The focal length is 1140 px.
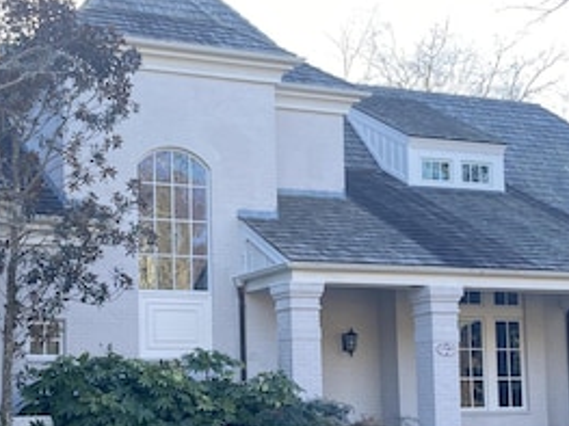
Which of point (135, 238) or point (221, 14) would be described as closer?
point (135, 238)

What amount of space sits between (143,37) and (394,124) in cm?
628

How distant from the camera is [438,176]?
73.7 feet

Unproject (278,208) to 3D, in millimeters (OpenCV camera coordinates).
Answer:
(-114, -65, 19024)

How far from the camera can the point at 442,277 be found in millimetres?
18030

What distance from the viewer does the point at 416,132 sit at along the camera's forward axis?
22138mm

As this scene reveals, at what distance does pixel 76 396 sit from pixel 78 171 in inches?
122

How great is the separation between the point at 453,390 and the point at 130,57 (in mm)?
7156

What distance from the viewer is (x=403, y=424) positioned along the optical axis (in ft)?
59.1

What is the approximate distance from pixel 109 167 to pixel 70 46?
213 cm

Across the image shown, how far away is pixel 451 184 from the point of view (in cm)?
2256

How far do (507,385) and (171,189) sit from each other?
759cm

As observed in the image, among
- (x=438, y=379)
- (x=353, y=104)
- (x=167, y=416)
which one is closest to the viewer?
(x=167, y=416)

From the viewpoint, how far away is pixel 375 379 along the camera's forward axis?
1995cm

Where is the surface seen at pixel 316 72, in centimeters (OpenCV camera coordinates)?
(57, -253, 2103)

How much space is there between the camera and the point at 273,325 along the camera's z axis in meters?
18.4

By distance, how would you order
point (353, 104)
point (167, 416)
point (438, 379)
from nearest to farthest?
point (167, 416) → point (438, 379) → point (353, 104)

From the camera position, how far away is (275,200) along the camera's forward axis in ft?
62.2

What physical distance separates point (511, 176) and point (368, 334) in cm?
615

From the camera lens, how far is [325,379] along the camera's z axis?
63.7 feet

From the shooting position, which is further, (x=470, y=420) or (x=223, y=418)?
(x=470, y=420)

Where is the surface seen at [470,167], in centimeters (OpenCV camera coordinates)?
(364, -87, 2285)
